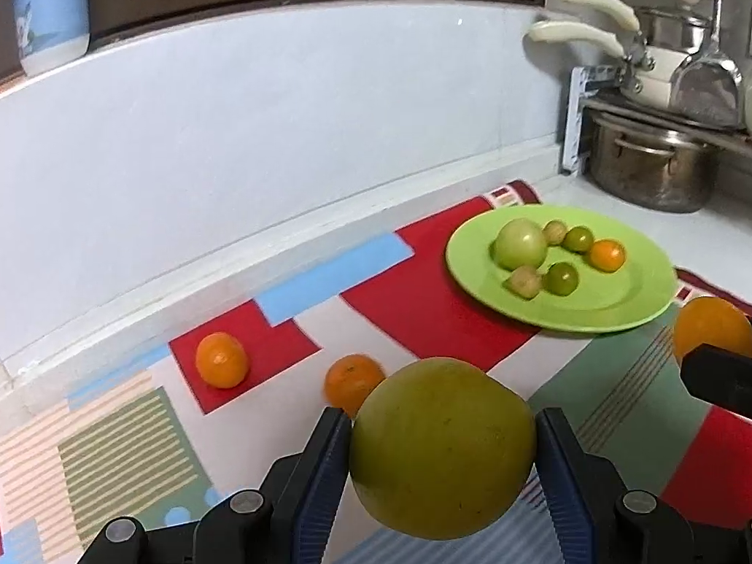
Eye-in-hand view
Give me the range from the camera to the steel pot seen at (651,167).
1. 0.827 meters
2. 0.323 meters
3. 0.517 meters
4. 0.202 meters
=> 3
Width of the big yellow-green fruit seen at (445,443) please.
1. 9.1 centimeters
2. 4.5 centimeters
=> 2
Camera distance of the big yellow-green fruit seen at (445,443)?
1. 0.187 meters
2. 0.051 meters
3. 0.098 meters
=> 3
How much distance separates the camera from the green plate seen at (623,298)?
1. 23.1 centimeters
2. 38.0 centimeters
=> 2
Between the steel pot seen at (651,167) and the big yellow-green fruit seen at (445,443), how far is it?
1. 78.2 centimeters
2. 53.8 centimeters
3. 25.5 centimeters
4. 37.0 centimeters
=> 2
